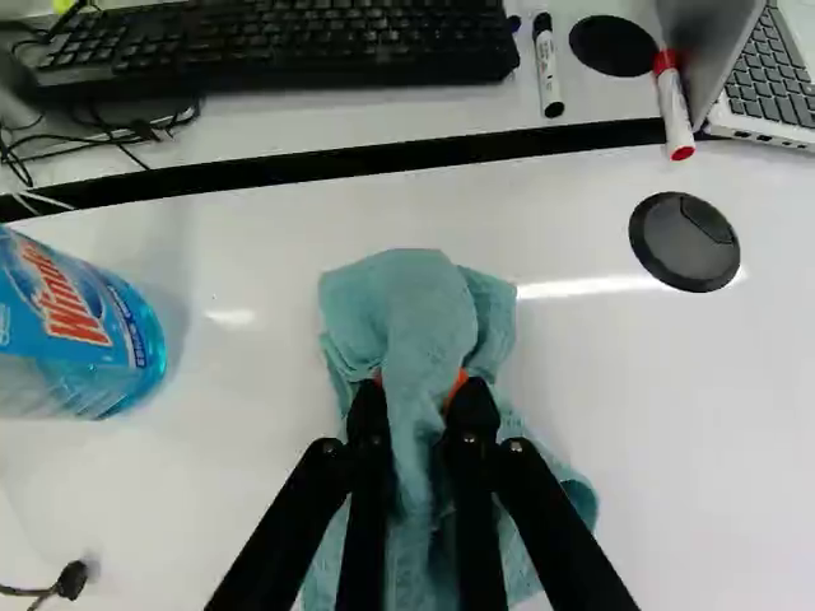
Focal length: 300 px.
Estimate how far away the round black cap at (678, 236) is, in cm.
23.3
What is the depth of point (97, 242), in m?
0.248
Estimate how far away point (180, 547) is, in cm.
18.7
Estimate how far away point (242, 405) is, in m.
0.211
